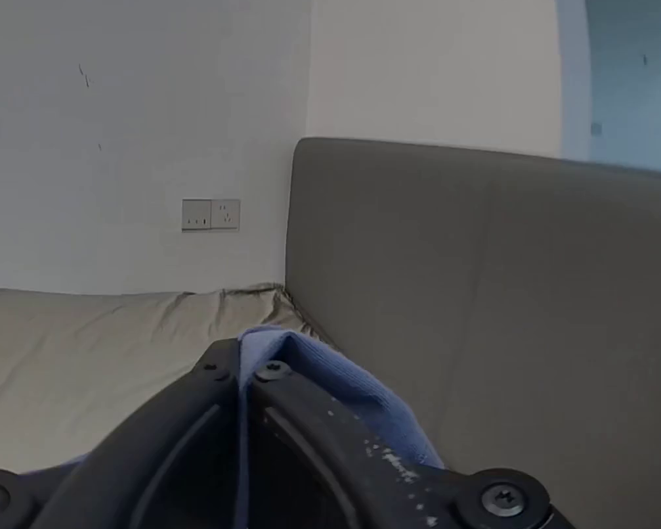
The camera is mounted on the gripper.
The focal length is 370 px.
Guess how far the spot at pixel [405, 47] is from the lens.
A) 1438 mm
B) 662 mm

B

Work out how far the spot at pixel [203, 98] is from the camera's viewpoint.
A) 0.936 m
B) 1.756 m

A

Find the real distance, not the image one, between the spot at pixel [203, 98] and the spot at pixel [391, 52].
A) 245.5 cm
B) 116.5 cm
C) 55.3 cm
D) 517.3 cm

C

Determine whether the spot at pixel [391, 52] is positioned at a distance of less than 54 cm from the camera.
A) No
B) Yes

A

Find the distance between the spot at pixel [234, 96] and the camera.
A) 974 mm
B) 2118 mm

A

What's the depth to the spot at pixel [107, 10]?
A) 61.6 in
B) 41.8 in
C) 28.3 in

C

